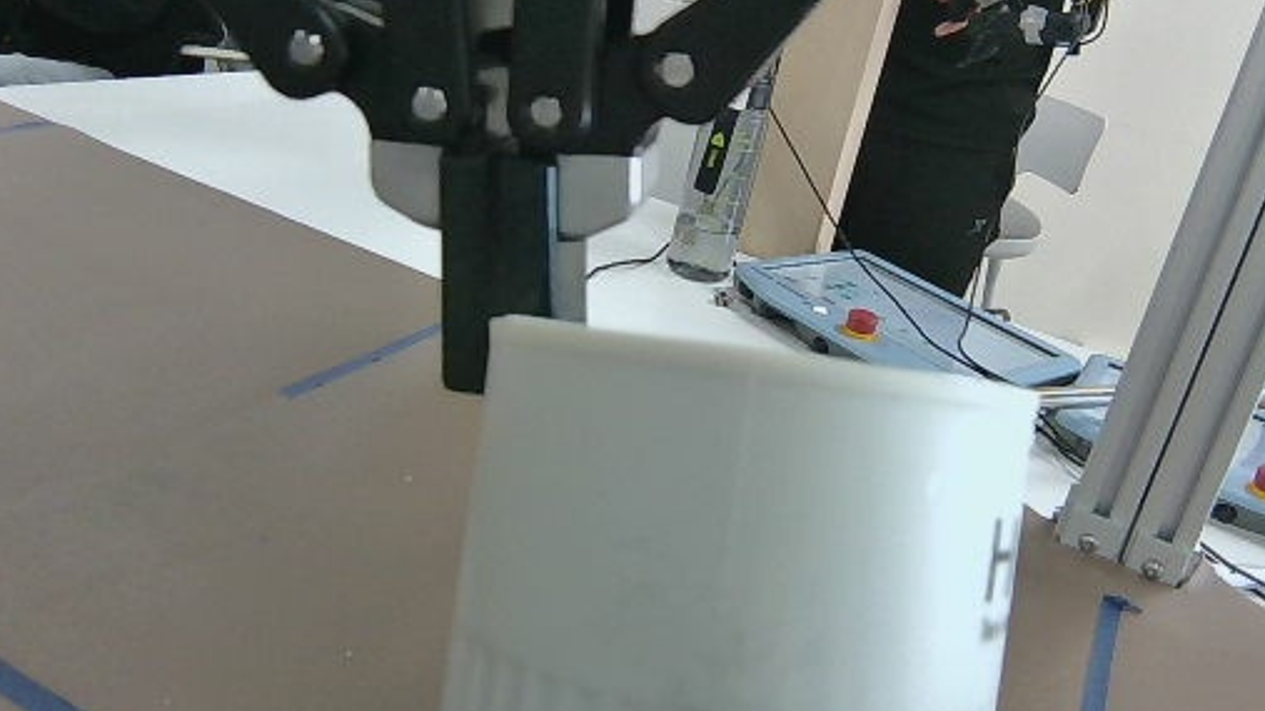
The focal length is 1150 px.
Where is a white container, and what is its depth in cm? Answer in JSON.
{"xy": [737, 580], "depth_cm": 11.0}
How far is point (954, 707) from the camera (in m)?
0.12
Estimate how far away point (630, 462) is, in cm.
11.4
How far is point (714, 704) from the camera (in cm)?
10.9
